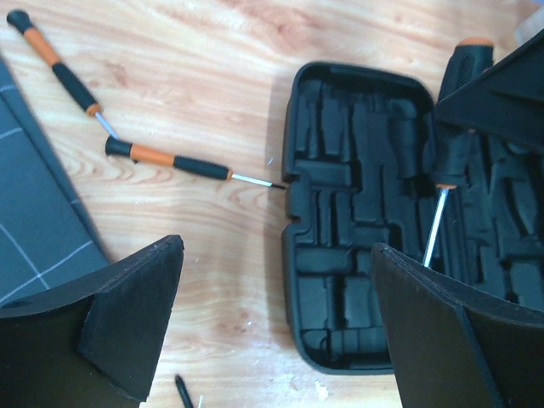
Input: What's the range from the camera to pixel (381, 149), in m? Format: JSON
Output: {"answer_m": 0.300}
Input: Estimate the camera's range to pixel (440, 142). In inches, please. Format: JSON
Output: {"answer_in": 9.0}
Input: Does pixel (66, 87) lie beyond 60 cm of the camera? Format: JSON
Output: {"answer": false}
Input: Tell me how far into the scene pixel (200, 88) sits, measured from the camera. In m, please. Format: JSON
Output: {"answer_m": 0.290}
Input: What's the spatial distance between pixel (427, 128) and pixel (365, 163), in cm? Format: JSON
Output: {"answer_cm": 7.8}
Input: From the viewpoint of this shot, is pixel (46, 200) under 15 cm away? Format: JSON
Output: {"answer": false}
